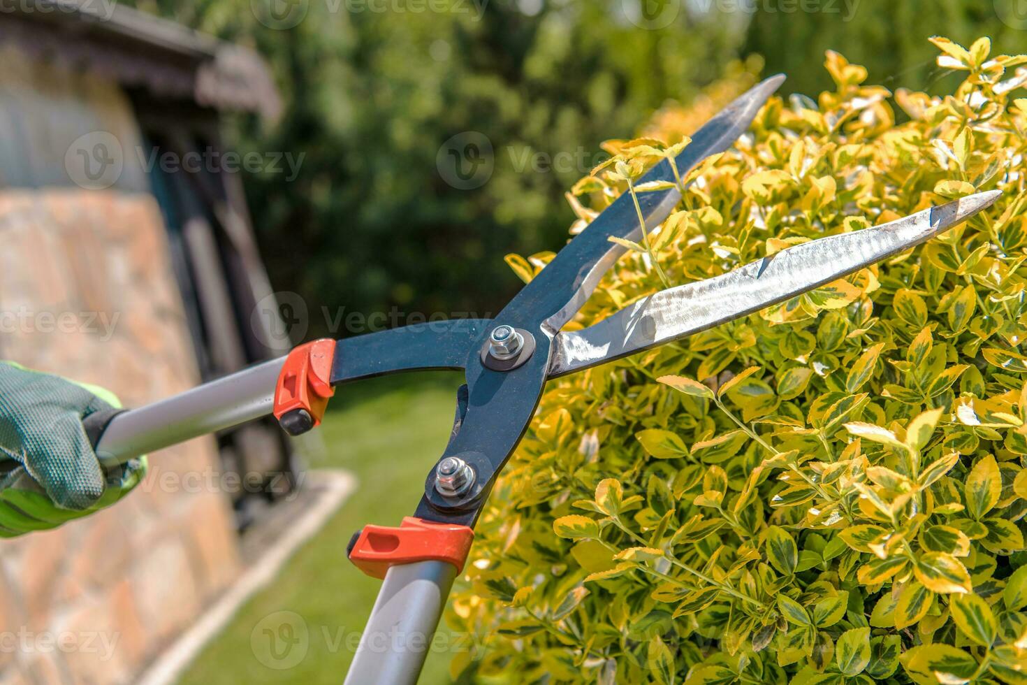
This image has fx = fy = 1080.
[request] Edge to edge, how wide is the gray handle tube @ (191,414)?
(A) 2.6 centimetres (B) 8.0 centimetres (C) 14.1 centimetres (D) 4.5 centimetres
[reply] (A)
[request] length the metal shear blade @ (753,286) please
(A) 49.5 centimetres (B) 5.0 centimetres (C) 10.7 centimetres (D) 23.0 centimetres
[reply] (D)
[request] What's the overall length of the orange plastic grip @ (410,545)?
(A) 3.1 centimetres (B) 5.8 centimetres (C) 10.7 centimetres
[reply] (B)
